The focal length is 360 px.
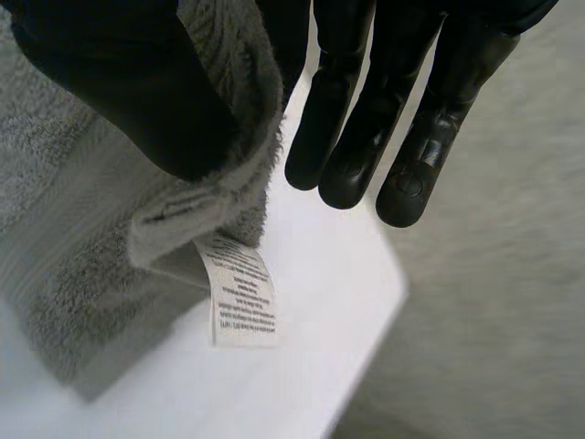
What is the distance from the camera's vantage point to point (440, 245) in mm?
703

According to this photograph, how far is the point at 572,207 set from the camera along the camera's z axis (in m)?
0.57

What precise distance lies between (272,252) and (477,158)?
40.1cm

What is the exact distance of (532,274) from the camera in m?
0.63

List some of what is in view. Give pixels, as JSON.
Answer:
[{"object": "white care label", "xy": [239, 293]}]

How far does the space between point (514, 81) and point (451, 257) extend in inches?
12.77

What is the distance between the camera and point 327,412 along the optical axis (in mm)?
481

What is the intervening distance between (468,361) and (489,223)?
1.004ft

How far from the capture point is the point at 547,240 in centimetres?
60.5

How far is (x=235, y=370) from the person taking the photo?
396 mm

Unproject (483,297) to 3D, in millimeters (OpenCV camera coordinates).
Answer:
(373, 156, 689)

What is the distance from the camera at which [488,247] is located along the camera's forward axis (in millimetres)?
657

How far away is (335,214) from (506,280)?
0.34 m

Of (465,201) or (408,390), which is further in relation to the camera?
(408,390)

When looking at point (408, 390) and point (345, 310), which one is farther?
point (408, 390)

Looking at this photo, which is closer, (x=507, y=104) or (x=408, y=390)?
(x=507, y=104)

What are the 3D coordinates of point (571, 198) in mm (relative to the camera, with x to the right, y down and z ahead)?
(453, -30, 572)

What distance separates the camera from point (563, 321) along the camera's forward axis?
0.63 metres
